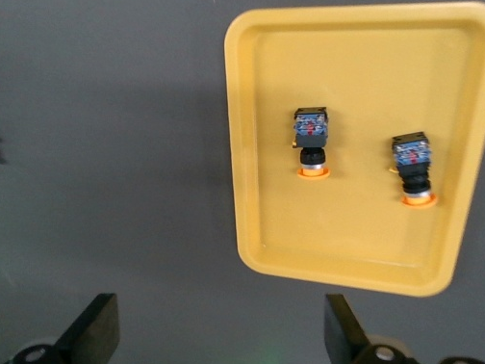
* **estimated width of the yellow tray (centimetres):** 26.5
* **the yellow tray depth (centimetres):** 38.7
